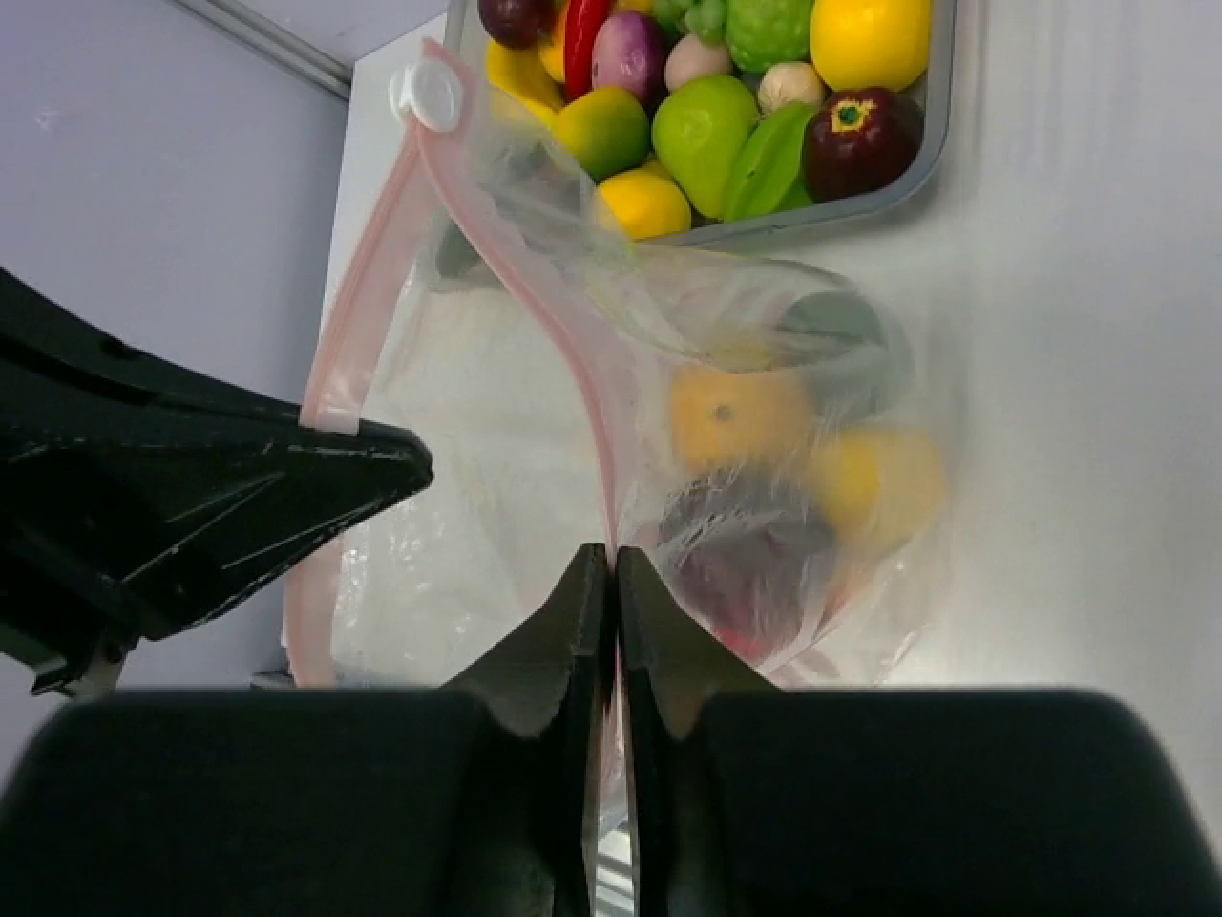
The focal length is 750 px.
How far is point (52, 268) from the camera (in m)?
0.70
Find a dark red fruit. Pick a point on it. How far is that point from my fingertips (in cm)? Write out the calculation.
Where the fingertips would meet: at (609, 564), depth ≈ 14.9 cm
Dark red fruit: at (863, 138), depth ≈ 40.6 cm
Forward = object depth − fingertip depth = 40.6 − 14.9 = 25.7 cm
Right of the fingertips ≈ 13.6 cm
Down from the fingertips ≈ -19.9 cm
Distance = √(forward² + right² + down²) = √(25.7² + 13.6² + (-19.9)²) = 35.2 cm
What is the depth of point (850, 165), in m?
0.41
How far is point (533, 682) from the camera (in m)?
0.08
